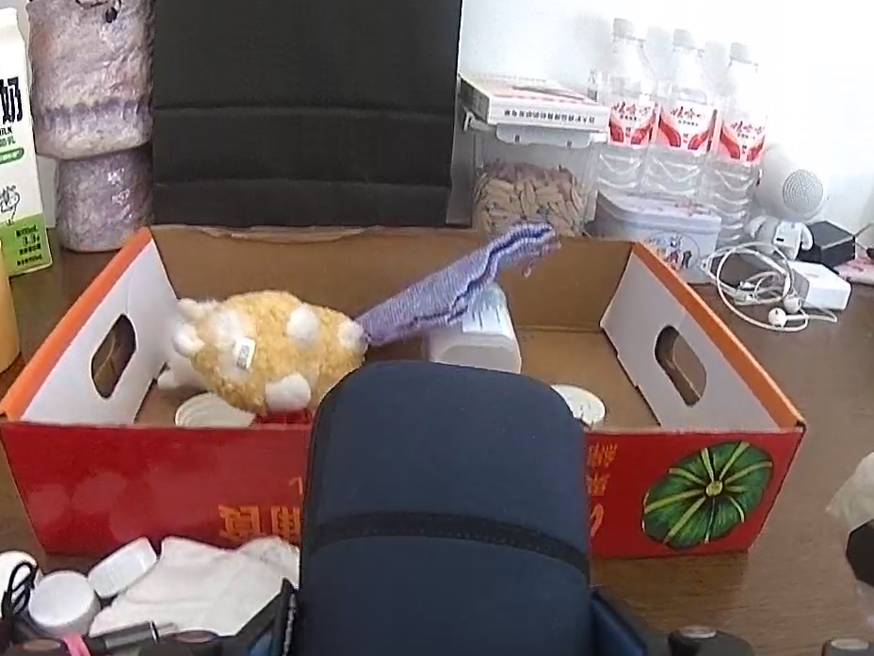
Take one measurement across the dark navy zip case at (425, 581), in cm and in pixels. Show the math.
True size ≈ 5.6 cm
Edges: (301, 579), (590, 584)
Apparent size = sqrt((590 - 301)^2 + (584 - 579)^2) = 289 px
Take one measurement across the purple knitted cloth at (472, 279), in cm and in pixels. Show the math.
True size ≈ 11.1 cm
Edges: (365, 341), (556, 232)
Apparent size = sqrt((556 - 365)^2 + (341 - 232)^2) = 220 px
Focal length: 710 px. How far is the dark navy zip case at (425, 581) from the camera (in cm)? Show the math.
Depth = focal length * true size / apparent size = 710 * 5.6 / 289 = 13.8 cm
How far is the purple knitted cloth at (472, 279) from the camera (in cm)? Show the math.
Depth = focal length * true size / apparent size = 710 * 11.1 / 220 = 35.8 cm
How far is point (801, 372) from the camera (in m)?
0.470
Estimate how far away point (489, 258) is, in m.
0.332
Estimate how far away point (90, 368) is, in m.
0.309
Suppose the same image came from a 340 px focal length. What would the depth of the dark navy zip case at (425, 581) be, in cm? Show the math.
Depth = focal length * true size / apparent size = 340 * 5.6 / 289 = 6.6 cm
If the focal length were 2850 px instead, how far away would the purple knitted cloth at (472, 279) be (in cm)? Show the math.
Depth = focal length * true size / apparent size = 2850 * 11.1 / 220 = 143.8 cm
